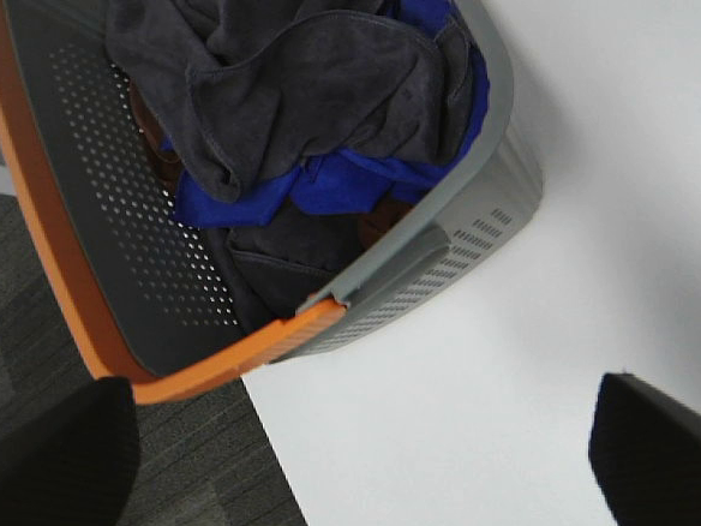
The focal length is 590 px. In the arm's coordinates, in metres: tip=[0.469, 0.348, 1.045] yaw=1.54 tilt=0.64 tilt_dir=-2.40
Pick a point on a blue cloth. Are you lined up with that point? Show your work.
Blue cloth: at (333, 185)
Spot straight below the gripper: (571, 345)
Error right in the picture ~ -0.148 m
Error up in the picture ~ 0.108 m
Picture right, in the arm's axes = (cos(yaw), sin(yaw)) = (cos(1.54), sin(1.54)) = (0.031, 1.000)
Picture up, in the arm's axes = (-sin(yaw), cos(yaw)) = (-1.000, 0.031)
Move = error right * picture right + error up * picture up = -0.148 * (0.031, 1.000) + 0.108 * (-1.000, 0.031) = (-0.113, -0.145) m
Target = tip + move = (0.469, 0.348) + (-0.113, -0.145) = (0.356, 0.203) m
Distance to move = sqrt((-0.113)**2 + (-0.145)**2) = 0.184 m
Lined up (within 0.02 m)? 0.184 >= 0.02, so no
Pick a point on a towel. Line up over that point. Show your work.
Towel: at (297, 84)
Spot straight below the gripper: (571, 345)
Error right in the picture ~ -0.166 m
Error up in the picture ~ 0.176 m
Picture right, in the arm's axes = (cos(yaw), sin(yaw)) = (cos(1.54), sin(1.54)) = (0.031, 1.000)
Picture up, in the arm's axes = (-sin(yaw), cos(yaw)) = (-1.000, 0.031)
Move = error right * picture right + error up * picture up = -0.166 * (0.031, 1.000) + 0.176 * (-1.000, 0.031) = (-0.181, -0.161) m
Target = tip + move = (0.469, 0.348) + (-0.181, -0.161) = (0.288, 0.187) m
Distance to move = sqrt((-0.181)**2 + (-0.161)**2) = 0.242 m
Already lined up (within 0.02 m)? 0.242 >= 0.02, so no
